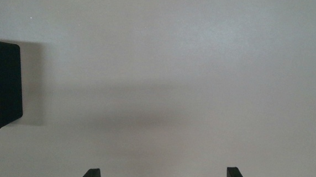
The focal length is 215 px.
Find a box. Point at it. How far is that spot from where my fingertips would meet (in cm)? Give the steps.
Where the fingertips would meet: at (164, 171), depth ≈ 16.4 cm
Box: at (10, 84), depth ≈ 58.3 cm
Ahead = object depth - fingertip depth = 58.3 - 16.4 = 41.9 cm
Right of the fingertips ≈ -45.0 cm
Down from the fingertips ≈ -8.4 cm
Total distance = √(ahead² + right² + down²) = √(41.9² + (-45.0)² + (-8.4)²) = 62.1 cm
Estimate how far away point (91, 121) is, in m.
0.658
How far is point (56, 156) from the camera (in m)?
0.683
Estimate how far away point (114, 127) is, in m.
0.660
